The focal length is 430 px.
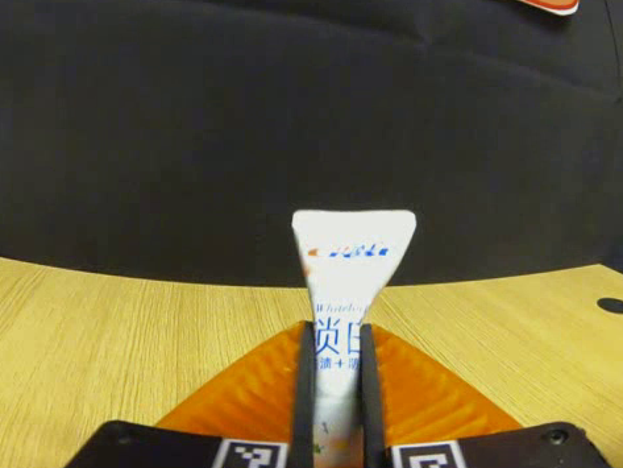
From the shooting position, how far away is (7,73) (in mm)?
324

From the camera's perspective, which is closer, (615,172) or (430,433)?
(430,433)

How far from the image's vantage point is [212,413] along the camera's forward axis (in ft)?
0.309

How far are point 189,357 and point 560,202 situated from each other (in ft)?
1.714

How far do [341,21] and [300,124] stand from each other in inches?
4.91

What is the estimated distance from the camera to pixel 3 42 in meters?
0.306

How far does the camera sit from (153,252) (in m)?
0.458

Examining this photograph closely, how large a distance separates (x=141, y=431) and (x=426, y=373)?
0.077 metres

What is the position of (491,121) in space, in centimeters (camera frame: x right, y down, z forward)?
(21.1, -14.1, 44.2)

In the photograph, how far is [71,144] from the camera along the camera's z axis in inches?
14.92

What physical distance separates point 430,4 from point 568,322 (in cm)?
46.9

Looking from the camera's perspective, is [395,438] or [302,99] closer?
[395,438]

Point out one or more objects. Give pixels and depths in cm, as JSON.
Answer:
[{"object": "counter", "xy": [13, 351], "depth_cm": 28.7}, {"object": "toothpaste", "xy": [349, 259], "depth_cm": 15.2}]

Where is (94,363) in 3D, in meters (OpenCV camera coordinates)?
(-0.184, 0.136, 0.316)

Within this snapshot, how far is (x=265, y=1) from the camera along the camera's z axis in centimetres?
33.6

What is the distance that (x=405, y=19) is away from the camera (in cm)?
36.4

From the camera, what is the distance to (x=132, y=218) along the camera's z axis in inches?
17.04

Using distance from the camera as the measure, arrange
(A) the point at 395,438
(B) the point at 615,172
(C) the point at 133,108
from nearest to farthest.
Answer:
(A) the point at 395,438
(C) the point at 133,108
(B) the point at 615,172
